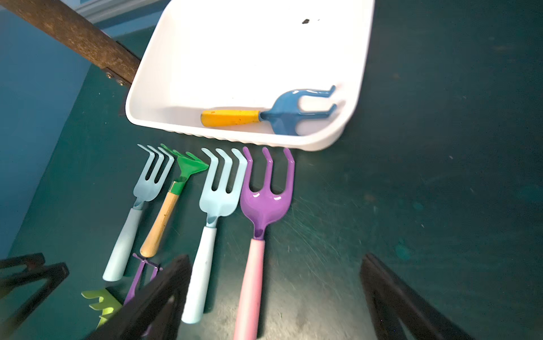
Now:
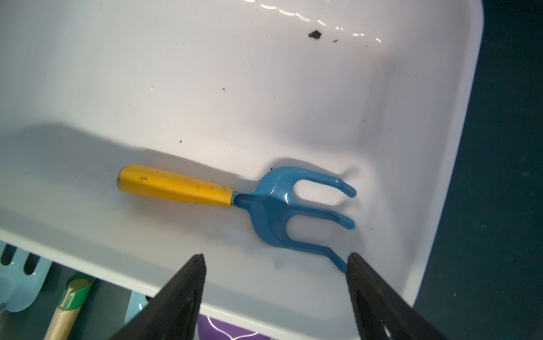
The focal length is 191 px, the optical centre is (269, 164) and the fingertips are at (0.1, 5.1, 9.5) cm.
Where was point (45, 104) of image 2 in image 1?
[169, 97]
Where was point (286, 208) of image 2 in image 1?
[294, 116]
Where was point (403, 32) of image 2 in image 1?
out of view
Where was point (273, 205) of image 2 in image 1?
[285, 116]
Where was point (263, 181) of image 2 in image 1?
[277, 102]
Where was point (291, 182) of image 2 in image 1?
[295, 98]
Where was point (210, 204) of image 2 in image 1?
[248, 121]
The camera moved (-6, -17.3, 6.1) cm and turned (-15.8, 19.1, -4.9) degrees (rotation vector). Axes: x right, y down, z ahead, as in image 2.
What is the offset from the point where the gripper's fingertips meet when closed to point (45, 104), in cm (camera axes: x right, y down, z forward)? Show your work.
Same point in image 1: (169, 97)
Lens distortion: small
Without the rotation = (169, 97) rotated by (15.8, -19.1, 4.9) degrees = (44, -25)
Shift in y = -25 − 104 = -129 px
Pixels from centre = -25 − 164 = -189 px
Depth = (focal length × move down − pixels from centre × move ahead) / shift = (191 × (-17.3) − (-189) × 6.1) / (-129) = (-3304.3 − (-1152.9)) / (-129) = -2151.4 / (-129) = 16.7 cm
Right of the camera ≈ -19.8 cm
Down from the camera ≈ -4.9 cm
From the fingertips = (right, down, depth) − fingertips = (-19.8, -4.9, 16.7) − (0.1, 5.1, 9.5) = (-19.9, -10.0, 7.2) cm
Between the fingers? no
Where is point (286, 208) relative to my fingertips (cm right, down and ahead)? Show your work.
Same point in image 1: (294, 116)
Lens distortion: small
Without the rotation = (294, 116) rotated by (15.8, -19.1, 4.9) degrees = (236, 53)
Shift in y = 53 − 208 = -155 px
Pixels from centre = 53 − 164 = -111 px
Depth = (focal length × move down − pixels from centre × move ahead) / shift = (191 × (-17.3) − (-111) × 6.1) / (-155) = (-3304.3 − (-677.1)) / (-155) = -2627.2 / (-155) = 16.9 cm
Right of the camera ≈ 1.5 cm
Down from the camera ≈ 3.6 cm
From the fingertips = (right, down, depth) − fingertips = (1.5, 3.6, 16.9) − (0.1, 5.1, 9.5) = (1.4, -1.5, 7.4) cm
Between the fingers? no
